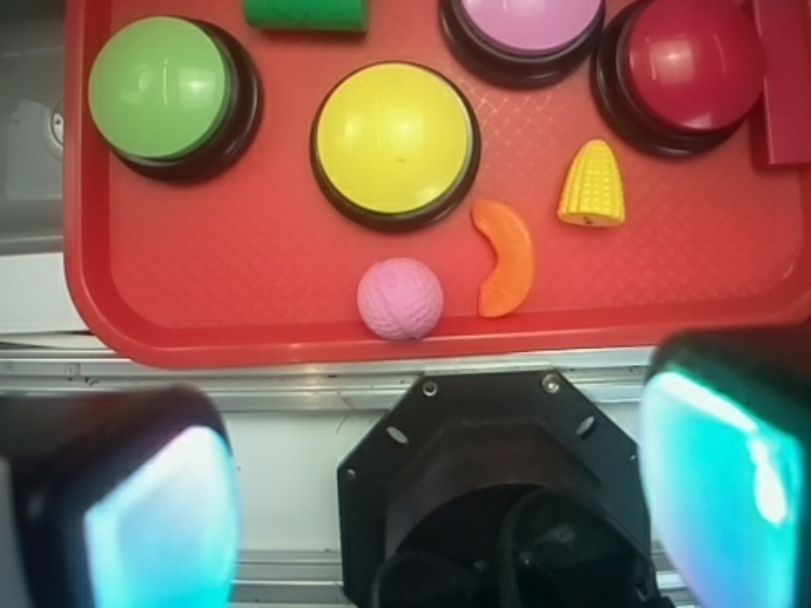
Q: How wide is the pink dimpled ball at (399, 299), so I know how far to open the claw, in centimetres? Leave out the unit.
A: 4.2
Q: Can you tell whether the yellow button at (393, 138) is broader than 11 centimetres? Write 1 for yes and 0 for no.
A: 0
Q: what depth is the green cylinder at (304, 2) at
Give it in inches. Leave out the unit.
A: 10.8
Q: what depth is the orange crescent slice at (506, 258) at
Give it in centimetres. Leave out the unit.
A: 27.6
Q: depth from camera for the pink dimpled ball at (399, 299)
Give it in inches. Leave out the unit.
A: 10.2
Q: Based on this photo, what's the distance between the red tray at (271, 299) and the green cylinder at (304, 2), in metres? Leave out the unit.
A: 0.154
